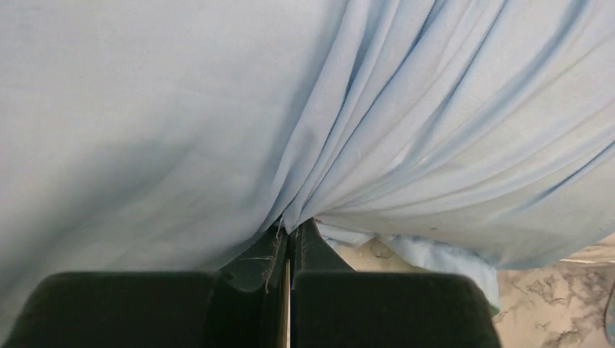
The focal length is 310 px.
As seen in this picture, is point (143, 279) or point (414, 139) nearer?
point (143, 279)

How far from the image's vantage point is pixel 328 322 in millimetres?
31

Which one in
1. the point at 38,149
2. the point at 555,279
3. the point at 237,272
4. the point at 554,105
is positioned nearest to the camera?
the point at 237,272

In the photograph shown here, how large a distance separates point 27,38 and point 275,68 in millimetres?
91

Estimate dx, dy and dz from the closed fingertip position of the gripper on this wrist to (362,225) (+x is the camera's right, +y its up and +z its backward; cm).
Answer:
(3.4, -0.7, -1.6)

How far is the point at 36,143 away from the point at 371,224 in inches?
5.94

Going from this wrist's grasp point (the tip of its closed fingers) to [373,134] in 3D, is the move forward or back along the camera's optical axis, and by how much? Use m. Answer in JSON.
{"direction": "back", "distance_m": 0.022}

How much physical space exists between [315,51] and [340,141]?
37 mm

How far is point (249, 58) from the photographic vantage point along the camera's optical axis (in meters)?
0.12

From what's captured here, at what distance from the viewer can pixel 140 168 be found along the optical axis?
0.430ft

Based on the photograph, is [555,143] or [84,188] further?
[555,143]

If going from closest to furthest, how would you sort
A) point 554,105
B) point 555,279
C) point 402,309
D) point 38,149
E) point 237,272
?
1. point 402,309
2. point 237,272
3. point 38,149
4. point 554,105
5. point 555,279

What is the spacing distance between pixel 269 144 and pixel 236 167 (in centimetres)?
1.7

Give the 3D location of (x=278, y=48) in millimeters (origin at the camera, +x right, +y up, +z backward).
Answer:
(-12, 50, -122)

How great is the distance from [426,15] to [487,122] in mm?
54

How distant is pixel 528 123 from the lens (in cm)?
14.5

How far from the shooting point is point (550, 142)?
0.15 m

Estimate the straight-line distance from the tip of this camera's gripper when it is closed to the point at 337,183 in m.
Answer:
0.03

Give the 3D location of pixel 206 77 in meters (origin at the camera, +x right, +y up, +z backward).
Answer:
(-0.041, 0.039, -0.122)

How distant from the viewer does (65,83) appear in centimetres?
11.9

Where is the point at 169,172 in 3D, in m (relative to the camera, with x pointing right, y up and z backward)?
(-0.061, 0.002, -0.134)

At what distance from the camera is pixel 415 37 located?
0.12 metres

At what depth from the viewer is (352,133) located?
0.420 feet

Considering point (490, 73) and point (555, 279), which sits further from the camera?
point (555, 279)

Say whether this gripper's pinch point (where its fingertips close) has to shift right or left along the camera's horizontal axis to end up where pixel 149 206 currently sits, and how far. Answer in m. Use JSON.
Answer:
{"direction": "left", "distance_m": 0.065}

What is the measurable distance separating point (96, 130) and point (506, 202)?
0.20 metres

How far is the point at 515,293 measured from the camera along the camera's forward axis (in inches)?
17.03
